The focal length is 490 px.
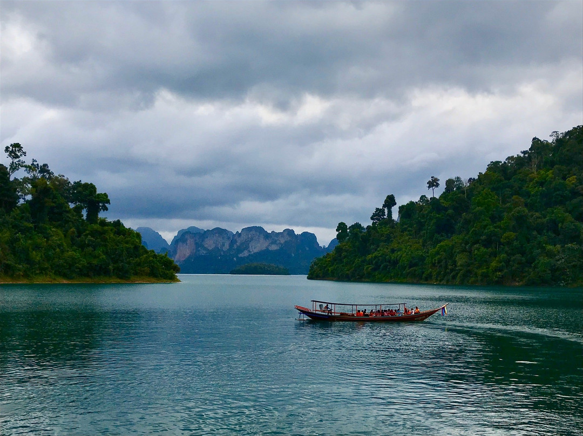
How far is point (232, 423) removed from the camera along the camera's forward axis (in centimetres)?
2914

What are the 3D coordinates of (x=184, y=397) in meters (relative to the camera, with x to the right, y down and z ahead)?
(-7.48, 12.63, 34.22)

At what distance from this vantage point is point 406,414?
31.4 meters

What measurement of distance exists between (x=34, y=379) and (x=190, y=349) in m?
17.5

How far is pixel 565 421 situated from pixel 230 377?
24237 millimetres

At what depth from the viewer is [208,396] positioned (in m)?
34.7

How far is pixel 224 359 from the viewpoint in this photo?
4797 cm

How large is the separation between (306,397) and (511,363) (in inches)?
955

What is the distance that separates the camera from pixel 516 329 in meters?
71.8

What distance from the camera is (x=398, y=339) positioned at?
6384 centimetres

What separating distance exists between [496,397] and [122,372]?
29.7 meters

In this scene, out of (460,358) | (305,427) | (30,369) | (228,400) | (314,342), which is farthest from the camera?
(314,342)

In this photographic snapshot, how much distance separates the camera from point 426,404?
3312cm

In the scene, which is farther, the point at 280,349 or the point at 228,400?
the point at 280,349

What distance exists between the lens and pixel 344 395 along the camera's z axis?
35656 millimetres

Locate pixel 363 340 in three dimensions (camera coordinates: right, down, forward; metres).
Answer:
(9.23, 15.73, 62.47)

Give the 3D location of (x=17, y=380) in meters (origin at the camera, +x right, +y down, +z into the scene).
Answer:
(-20.99, 12.43, 37.38)

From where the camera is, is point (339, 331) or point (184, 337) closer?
point (184, 337)

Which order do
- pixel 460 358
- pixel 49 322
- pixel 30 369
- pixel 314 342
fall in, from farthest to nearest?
pixel 49 322, pixel 314 342, pixel 460 358, pixel 30 369

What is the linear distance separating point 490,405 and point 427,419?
19.6ft

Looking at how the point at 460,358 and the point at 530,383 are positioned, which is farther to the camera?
the point at 460,358

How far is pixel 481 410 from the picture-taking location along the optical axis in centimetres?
3212

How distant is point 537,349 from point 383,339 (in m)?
18.1
